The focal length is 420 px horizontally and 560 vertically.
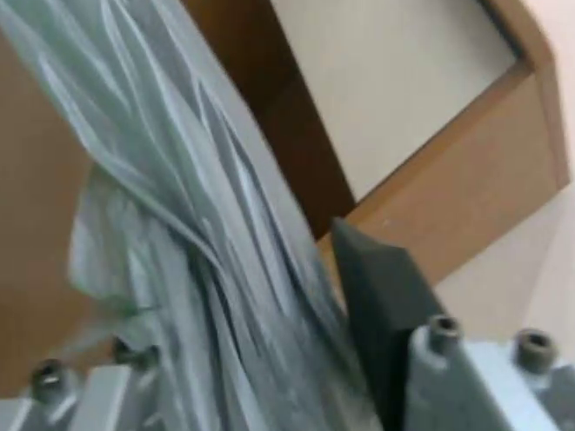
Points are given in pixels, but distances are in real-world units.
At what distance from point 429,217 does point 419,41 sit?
14.7 centimetres

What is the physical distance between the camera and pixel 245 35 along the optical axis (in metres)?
0.697

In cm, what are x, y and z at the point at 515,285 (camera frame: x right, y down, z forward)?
(30.4, 7.1, 60.6)

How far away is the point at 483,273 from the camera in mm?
630

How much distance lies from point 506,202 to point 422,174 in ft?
0.686

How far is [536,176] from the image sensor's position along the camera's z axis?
50.6cm

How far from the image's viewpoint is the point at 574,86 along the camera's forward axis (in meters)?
0.598

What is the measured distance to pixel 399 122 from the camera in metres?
0.377

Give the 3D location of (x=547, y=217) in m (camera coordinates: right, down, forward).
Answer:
(0.340, 0.002, 0.597)

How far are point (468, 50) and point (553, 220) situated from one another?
333 mm

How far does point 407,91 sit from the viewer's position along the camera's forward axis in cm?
37.4

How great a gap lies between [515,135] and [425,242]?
14.0 centimetres

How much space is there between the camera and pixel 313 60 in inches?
17.02

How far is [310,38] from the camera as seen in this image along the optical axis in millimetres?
437

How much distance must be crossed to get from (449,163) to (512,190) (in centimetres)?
16.6

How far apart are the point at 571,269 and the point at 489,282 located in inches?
3.65

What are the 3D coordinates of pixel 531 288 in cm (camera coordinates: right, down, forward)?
(31.9, 7.3, 59.5)

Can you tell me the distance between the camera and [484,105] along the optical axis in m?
0.346
